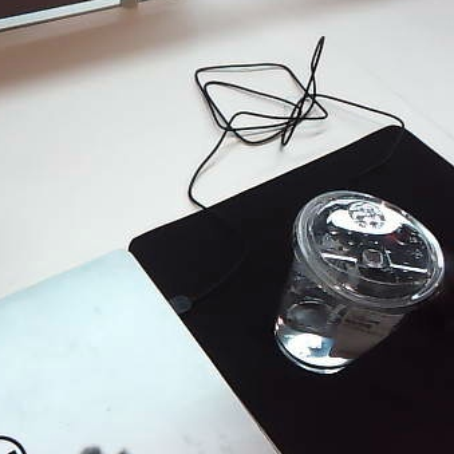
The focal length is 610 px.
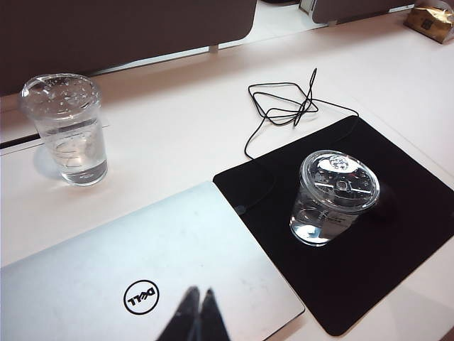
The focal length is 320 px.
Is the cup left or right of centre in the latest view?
left
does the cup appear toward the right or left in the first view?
right
